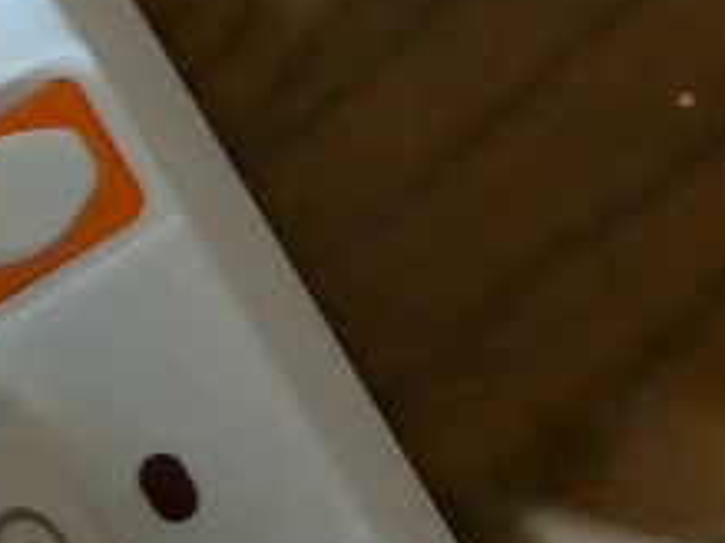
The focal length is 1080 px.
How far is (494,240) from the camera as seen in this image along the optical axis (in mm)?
112

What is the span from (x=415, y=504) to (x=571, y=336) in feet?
0.077

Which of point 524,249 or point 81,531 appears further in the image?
point 524,249

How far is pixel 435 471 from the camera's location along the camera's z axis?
0.117m

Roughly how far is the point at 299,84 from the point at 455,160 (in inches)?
0.74

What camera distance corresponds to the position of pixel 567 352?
4.38 inches

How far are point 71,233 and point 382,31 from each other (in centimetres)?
3.8

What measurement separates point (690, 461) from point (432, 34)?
0.164ft

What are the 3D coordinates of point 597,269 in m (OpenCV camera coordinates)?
(0.023, 0.000, 0.109)

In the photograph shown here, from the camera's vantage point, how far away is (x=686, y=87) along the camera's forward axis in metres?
0.105

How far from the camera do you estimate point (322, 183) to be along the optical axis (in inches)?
4.61

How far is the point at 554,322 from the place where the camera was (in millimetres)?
111

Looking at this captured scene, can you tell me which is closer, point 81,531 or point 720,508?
point 81,531

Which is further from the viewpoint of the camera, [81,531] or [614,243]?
[614,243]

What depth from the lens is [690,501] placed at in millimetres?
109

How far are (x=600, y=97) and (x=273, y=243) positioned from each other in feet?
0.119

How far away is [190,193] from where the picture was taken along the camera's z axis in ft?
0.346

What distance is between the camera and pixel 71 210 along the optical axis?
0.334ft

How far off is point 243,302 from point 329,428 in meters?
0.015

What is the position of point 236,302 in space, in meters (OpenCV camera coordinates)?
(-0.012, 0.003, 0.102)

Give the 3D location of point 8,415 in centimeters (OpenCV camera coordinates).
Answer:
(-2.9, 1.2, 8.6)
